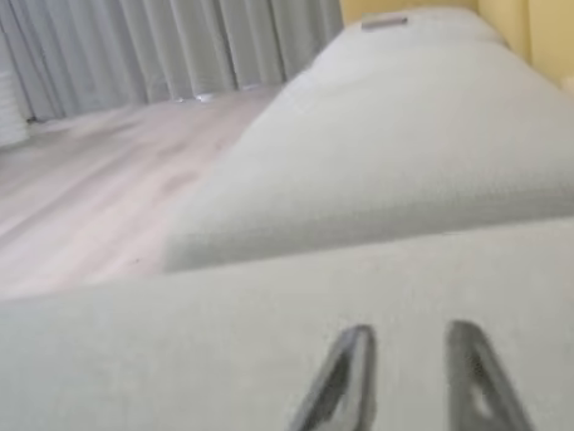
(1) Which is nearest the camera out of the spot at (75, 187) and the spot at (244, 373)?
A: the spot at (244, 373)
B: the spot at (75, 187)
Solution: A
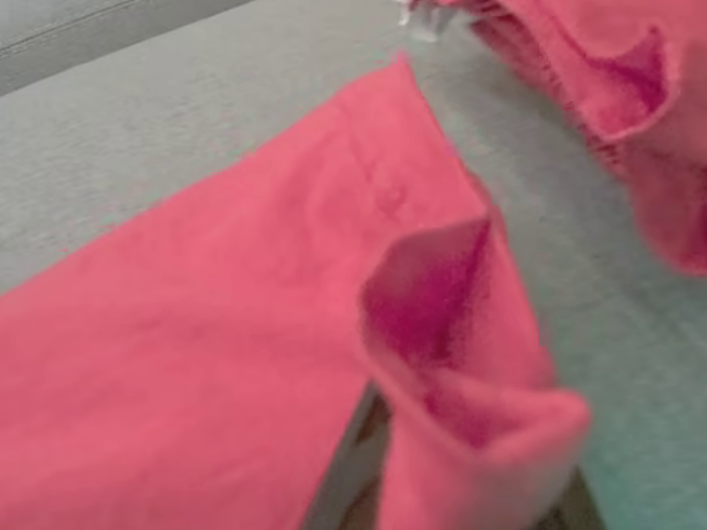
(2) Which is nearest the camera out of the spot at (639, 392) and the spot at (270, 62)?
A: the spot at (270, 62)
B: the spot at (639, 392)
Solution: B
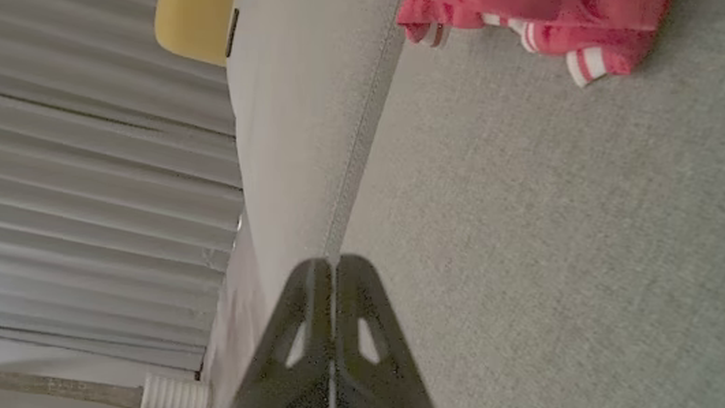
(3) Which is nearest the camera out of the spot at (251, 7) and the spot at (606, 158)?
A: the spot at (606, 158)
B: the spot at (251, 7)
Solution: A
